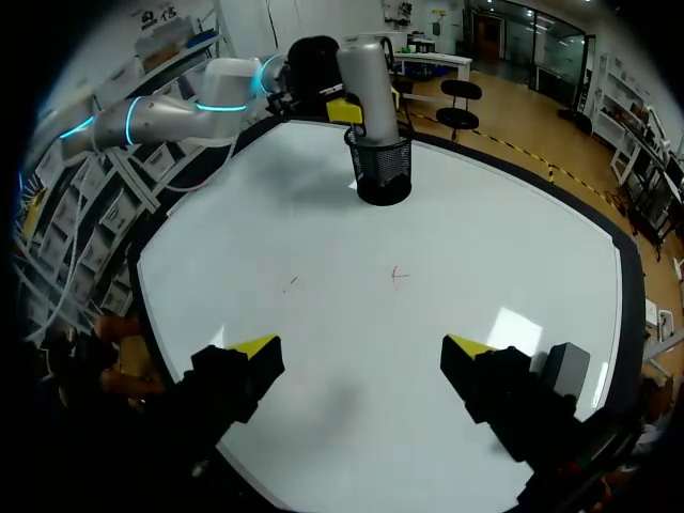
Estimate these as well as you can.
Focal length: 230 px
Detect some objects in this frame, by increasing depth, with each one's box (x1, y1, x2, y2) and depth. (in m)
- white workbench: [137, 122, 622, 513], 0.240 m
- black mesh pen holder: [344, 128, 411, 206], 0.267 m
- black stool: [436, 80, 482, 141], 1.272 m

